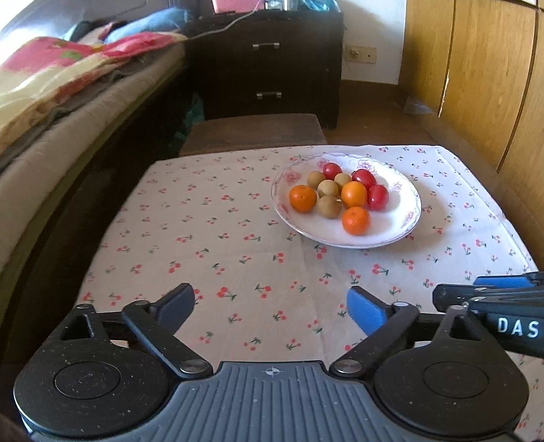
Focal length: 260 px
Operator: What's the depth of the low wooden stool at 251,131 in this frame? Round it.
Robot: 51 cm
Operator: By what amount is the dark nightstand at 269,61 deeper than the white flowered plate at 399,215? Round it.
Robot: 53 cm
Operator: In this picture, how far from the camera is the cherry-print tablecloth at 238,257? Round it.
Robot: 28 cm
